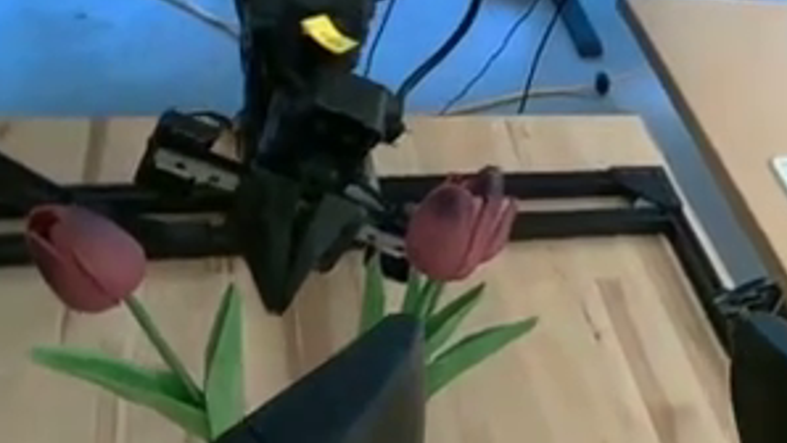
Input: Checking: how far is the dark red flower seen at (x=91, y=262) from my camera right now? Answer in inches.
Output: 12.8 inches from the camera.
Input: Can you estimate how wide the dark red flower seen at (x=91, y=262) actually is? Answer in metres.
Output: Around 0.046 metres, I'd say.
